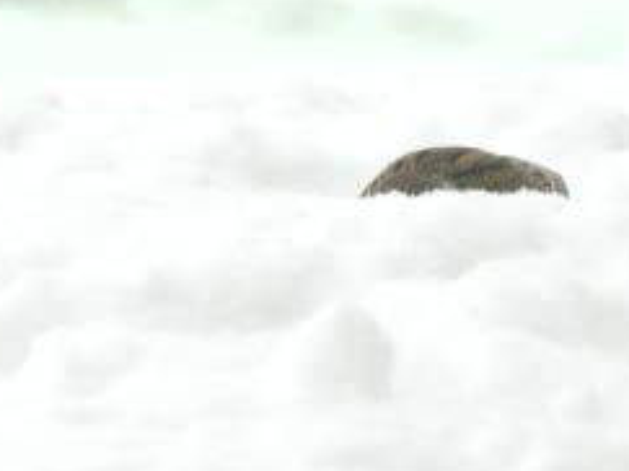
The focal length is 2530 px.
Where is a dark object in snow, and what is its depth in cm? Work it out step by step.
Position in the image: (464, 174)
Endpoints: (379, 174), (562, 177)
Size in pixels = √((562 - 379)² + (177 - 174)²) = 183 px
True size ≈ 7.0 cm
Distance from the camera = focal length × true size / size in pixels = 2530 × 7.0 / 183 = 96.8 cm
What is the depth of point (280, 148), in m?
1.043
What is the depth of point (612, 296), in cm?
80.9
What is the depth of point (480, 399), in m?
0.757
